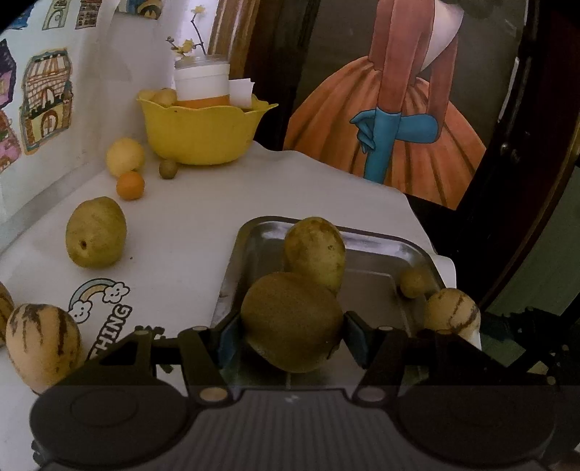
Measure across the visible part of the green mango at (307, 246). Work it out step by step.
Real size ≈ 5.3 cm
Endpoints: (285, 235), (345, 264)
Size in the image = √((345 - 285)² + (264 - 235)²) = 67 px
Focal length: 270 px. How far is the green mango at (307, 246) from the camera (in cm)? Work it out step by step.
Distance from the camera = focal length × real size / size in the image = 270 × 5.3 / 67 = 21.4 cm
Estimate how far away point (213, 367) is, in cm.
7.6
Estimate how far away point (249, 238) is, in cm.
24.7
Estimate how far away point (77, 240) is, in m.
0.149
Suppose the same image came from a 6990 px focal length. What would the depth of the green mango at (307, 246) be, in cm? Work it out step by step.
Distance from the camera = focal length × real size / size in the image = 6990 × 5.3 / 67 = 552.9 cm
